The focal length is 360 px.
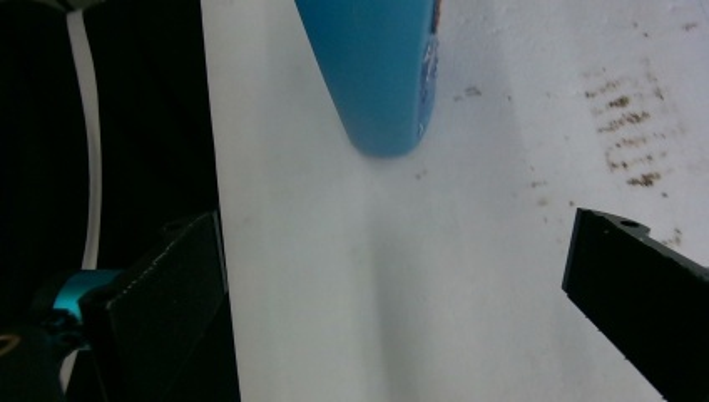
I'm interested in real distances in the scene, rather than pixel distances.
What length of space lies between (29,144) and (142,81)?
0.098 metres

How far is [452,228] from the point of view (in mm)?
203

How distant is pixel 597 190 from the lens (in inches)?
7.76

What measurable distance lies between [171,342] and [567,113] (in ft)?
0.731

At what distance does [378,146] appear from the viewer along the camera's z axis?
0.200 m

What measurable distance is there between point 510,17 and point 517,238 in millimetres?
135

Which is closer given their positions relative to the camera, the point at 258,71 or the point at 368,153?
the point at 368,153

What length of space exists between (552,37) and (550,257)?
131 millimetres

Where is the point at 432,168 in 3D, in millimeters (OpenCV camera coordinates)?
(46, -19, 211)

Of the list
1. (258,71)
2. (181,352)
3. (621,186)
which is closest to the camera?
(181,352)

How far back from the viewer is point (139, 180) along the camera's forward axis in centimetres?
30.1

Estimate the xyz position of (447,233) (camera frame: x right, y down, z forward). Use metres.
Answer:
(0.053, 0.018, 0.203)

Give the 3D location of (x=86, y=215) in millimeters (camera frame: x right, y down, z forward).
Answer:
(-216, 11, 291)

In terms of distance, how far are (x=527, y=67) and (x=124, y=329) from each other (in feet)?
0.763

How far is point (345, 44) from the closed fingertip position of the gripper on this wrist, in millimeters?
65

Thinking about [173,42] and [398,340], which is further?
[173,42]

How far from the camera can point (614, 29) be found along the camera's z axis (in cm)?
21.2

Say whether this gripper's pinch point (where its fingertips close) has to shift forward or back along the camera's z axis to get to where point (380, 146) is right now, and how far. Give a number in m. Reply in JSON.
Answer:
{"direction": "forward", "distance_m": 0.087}

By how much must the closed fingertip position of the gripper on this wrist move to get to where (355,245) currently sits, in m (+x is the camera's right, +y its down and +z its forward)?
(-0.008, 0.017, 0.096)

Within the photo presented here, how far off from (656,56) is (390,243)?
18.6cm

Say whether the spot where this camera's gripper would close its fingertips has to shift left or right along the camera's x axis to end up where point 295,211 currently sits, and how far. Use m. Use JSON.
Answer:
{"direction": "left", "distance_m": 0.044}

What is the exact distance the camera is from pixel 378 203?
21.1 cm

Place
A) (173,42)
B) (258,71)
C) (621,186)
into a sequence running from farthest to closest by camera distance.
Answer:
1. (173,42)
2. (258,71)
3. (621,186)

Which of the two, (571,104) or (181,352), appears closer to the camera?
(181,352)

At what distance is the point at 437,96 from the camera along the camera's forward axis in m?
0.218

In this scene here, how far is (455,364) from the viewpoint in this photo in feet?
0.624

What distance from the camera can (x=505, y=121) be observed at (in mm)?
210
